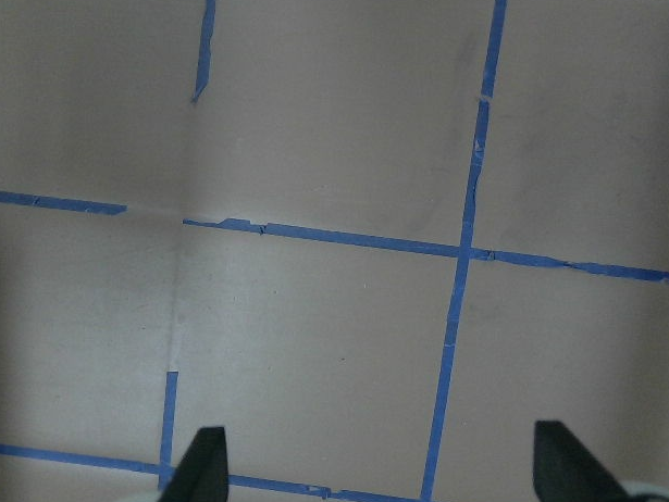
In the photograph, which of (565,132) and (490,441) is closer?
(565,132)

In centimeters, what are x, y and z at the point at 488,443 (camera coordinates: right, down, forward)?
(14.1, 17.7, 46.1)

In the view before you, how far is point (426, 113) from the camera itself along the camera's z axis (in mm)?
435

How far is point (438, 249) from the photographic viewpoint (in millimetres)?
446

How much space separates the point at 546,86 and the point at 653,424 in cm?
31.8

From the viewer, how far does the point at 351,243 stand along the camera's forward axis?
44.9cm

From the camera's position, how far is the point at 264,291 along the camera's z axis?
1.497 ft

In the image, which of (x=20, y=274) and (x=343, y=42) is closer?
(x=343, y=42)

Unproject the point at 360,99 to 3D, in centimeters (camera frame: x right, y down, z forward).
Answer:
(2.2, -13.1, 43.7)

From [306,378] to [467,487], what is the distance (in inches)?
7.11

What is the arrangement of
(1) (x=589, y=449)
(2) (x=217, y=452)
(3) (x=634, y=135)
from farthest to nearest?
1. (1) (x=589, y=449)
2. (3) (x=634, y=135)
3. (2) (x=217, y=452)

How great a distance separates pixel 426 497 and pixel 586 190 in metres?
0.313

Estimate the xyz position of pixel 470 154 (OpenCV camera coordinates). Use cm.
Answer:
(11.8, -8.3, 43.7)

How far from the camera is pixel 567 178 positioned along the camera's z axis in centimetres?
43.6

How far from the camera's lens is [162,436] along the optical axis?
47.4cm

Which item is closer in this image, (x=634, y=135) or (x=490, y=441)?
(x=634, y=135)

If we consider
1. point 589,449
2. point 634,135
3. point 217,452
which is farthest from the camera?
point 589,449

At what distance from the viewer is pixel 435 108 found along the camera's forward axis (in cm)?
43.5

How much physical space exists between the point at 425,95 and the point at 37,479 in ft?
1.669

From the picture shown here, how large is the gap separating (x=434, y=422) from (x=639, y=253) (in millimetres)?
234

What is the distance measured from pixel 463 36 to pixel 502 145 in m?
0.097

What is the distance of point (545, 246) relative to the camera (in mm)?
442

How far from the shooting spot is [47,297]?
0.466m
